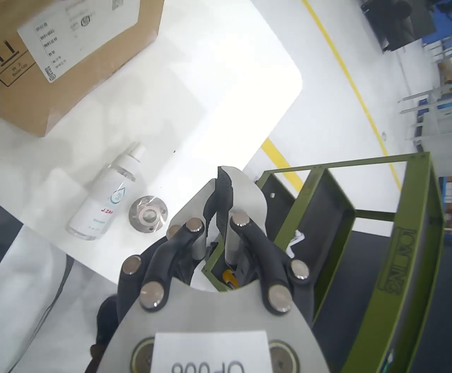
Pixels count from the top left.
Along its longest axis, how long is the small spray bottle at (105, 198)? Measure in inches. Format: JSON
Answer:
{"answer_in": 5.6}
the small spray bottle at (105, 198) how wide
Measure in inches. Format: JSON
Answer:
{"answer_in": 1.6}
Which sits in front relative to the camera, the round metal flange at (148, 214) or the small spray bottle at (105, 198)? Format: JSON
Answer:
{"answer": "small spray bottle"}
